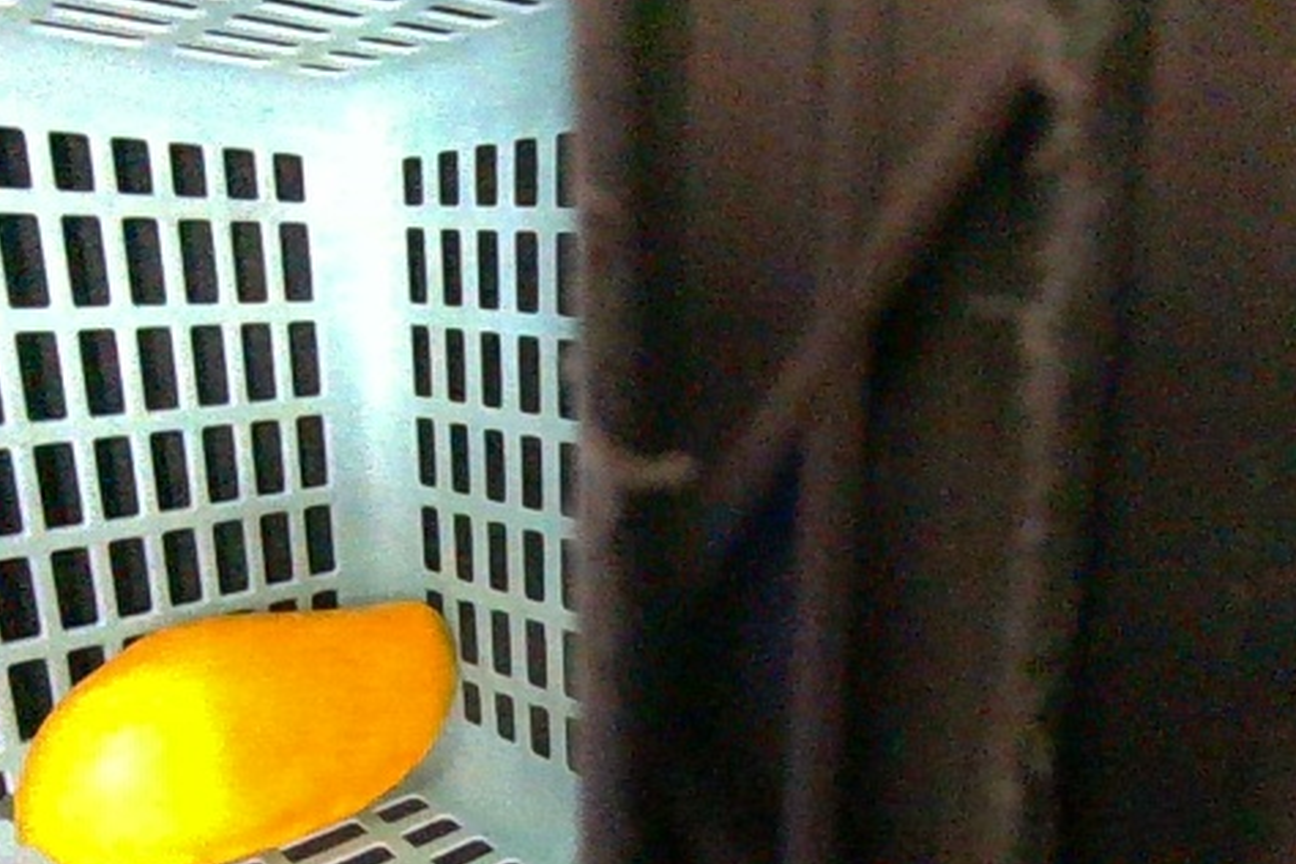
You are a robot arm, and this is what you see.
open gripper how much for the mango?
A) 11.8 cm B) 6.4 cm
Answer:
B) 6.4 cm
